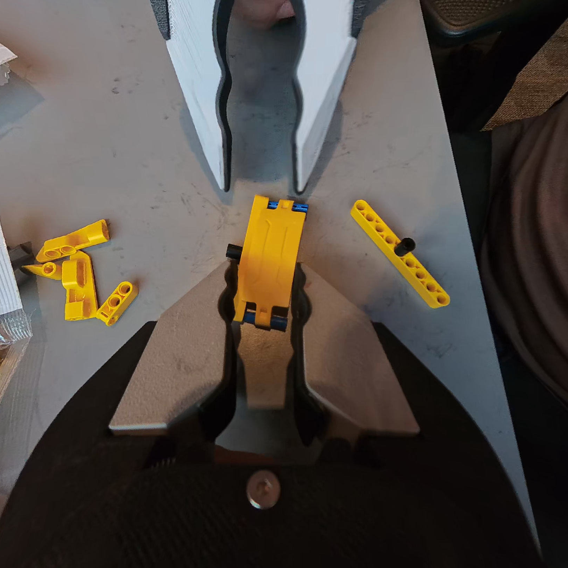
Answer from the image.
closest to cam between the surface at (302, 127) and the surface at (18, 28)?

That's the surface at (302, 127).

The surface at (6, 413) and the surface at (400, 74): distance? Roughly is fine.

About 30 cm apart.

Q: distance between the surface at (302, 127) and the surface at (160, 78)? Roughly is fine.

About 12 cm.

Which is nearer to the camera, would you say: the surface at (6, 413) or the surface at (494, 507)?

The surface at (494, 507) is nearer.

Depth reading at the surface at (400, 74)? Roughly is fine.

20 cm from the camera.

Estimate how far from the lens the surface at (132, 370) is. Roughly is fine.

Its depth is about 7 cm.

